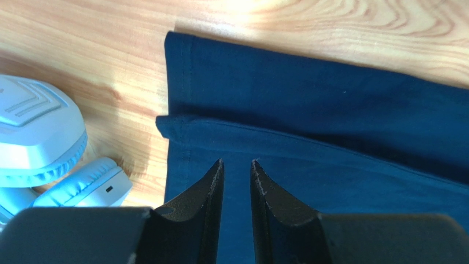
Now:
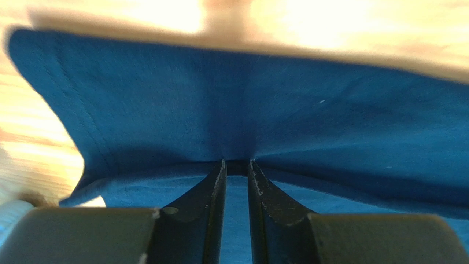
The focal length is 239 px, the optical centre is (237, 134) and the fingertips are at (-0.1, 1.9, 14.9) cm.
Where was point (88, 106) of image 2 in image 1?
[193, 83]
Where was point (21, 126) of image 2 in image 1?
[138, 98]
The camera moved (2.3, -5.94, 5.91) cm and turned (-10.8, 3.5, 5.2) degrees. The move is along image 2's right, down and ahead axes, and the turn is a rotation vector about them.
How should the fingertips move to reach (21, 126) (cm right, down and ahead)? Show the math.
Match in image 1: (138, 98)
Lens distortion: small
Corrected for the turn = (138, 98) rotated by (10.8, -3.5, -5.2) degrees = (110, 59)
Parallax in x = 110 - 21 = 89 px
Pixels from centre = 110 - 237 = -127 px
Depth = (focal length × move right - pixels from centre × move ahead) / parallax = (239 × 2.3 - (-127) × 5.91) / 89 = (549.7 - (-750.57)) / 89 = 1300.27 / 89 = 14.6 cm
Right of the camera ≈ -13.4 cm
Down from the camera ≈ -0.5 cm
Offset = (right, down, depth) - fingertips = (-13.4, -0.5, 14.6) - (-0.1, 1.9, 14.9) = (-13.3, -2.4, -0.3) cm
Would closing now pinch that exact spot? no
